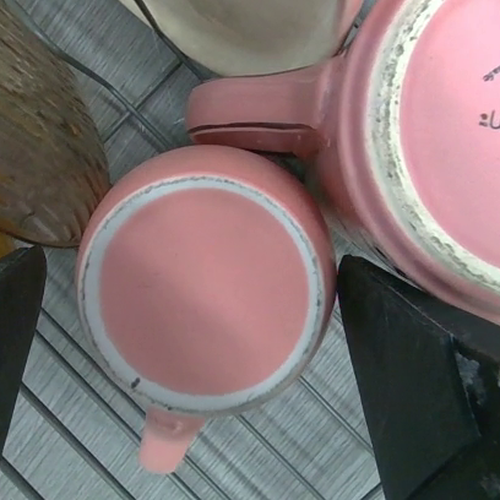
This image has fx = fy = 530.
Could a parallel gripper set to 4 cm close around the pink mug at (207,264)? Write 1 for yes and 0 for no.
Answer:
0
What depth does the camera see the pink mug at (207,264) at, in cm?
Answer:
11.9 cm
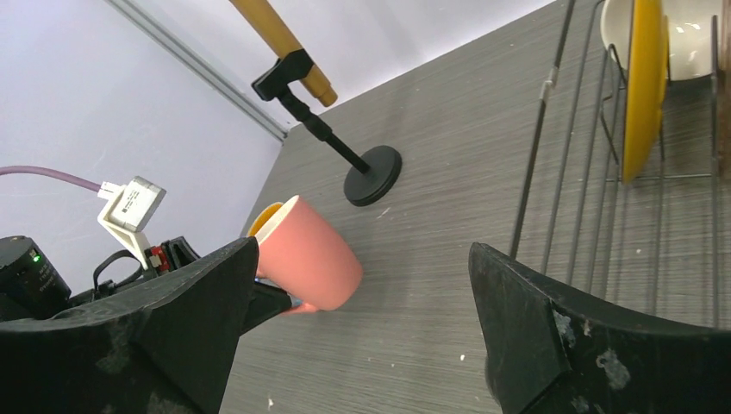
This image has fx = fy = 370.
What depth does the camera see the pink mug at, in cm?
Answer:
34.5 cm
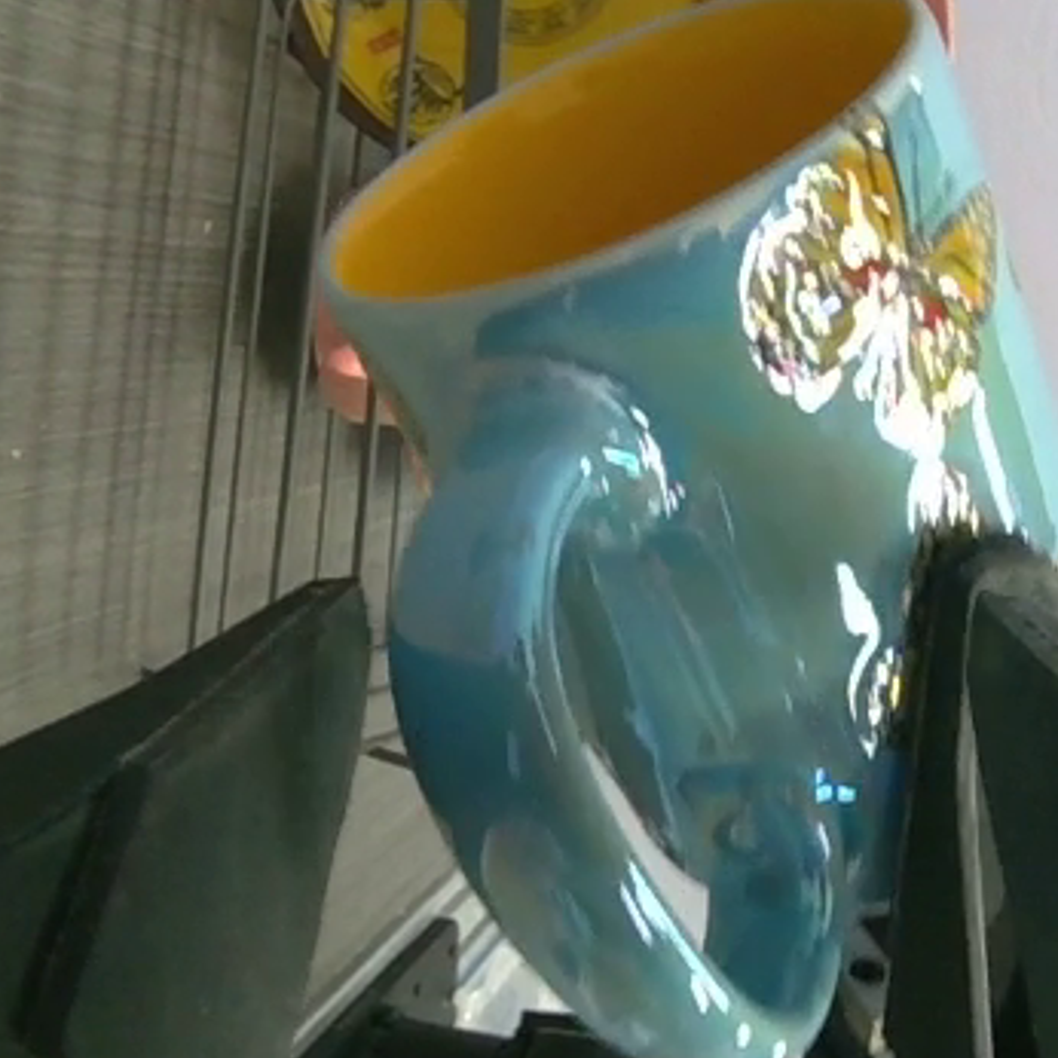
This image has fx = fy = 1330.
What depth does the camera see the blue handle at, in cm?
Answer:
12.6 cm
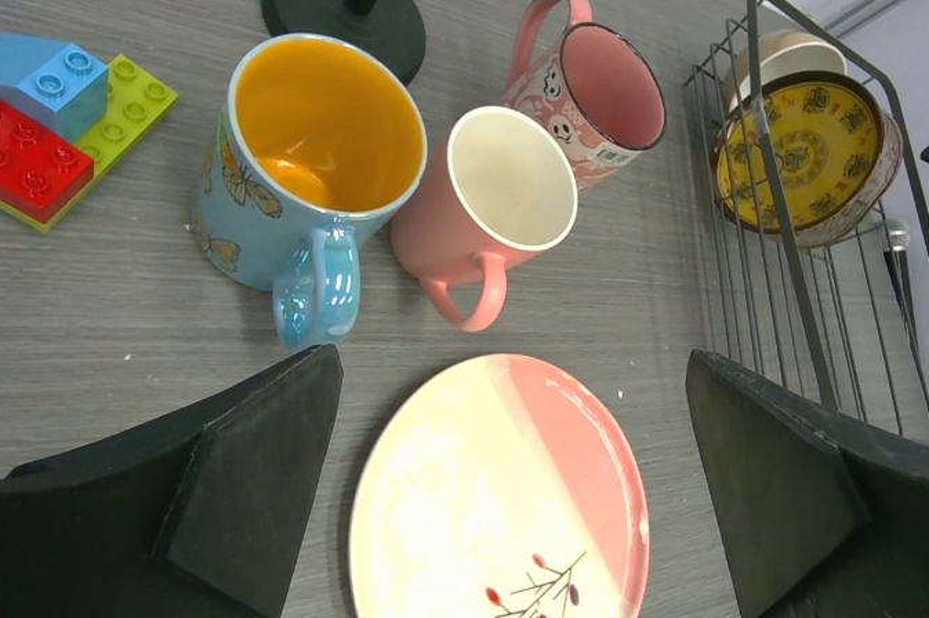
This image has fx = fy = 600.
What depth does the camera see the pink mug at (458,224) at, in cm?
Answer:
29.9 cm
